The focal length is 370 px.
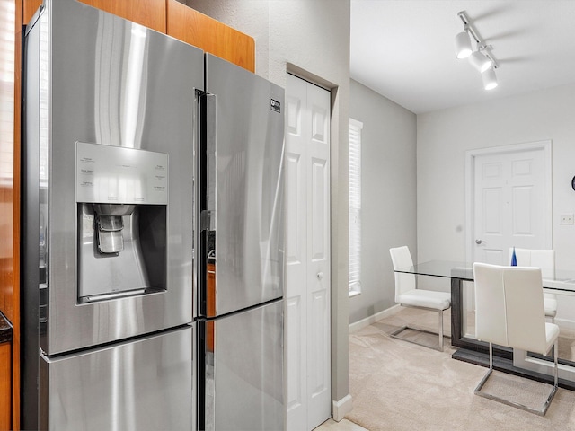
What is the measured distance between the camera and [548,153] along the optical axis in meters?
4.20

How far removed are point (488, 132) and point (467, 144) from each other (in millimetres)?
270

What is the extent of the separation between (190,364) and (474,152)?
4.68m

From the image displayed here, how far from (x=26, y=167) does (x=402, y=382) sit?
8.98 ft

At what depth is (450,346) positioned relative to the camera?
352cm

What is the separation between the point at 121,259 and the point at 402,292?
3255mm

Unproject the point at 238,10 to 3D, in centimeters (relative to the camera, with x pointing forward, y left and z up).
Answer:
(183, 24, 103)

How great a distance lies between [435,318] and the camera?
447 centimetres

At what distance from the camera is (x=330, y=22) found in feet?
6.99

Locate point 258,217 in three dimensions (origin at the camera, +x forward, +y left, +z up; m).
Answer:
(1.45, 0.12, -0.01)

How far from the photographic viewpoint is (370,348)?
3443 mm

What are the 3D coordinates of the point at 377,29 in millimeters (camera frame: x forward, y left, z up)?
(2871, -707, 1461)

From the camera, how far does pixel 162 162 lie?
1119 mm

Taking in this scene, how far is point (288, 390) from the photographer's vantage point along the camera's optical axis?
6.35ft

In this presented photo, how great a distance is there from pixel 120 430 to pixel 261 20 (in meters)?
1.73

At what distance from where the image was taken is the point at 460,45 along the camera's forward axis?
264 cm

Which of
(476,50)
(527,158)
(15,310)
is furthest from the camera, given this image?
(527,158)

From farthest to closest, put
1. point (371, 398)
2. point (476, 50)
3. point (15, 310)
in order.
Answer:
1. point (476, 50)
2. point (371, 398)
3. point (15, 310)

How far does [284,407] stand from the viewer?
1585mm

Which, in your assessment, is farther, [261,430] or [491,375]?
[491,375]

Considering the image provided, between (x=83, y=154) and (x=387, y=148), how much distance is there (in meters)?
4.08

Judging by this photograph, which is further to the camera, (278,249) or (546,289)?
(546,289)

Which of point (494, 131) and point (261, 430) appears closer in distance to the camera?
point (261, 430)
